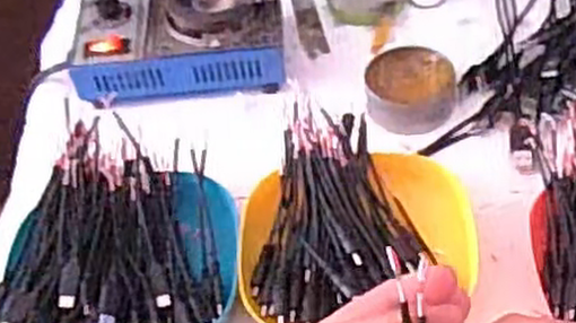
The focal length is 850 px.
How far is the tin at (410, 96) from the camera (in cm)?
60.2
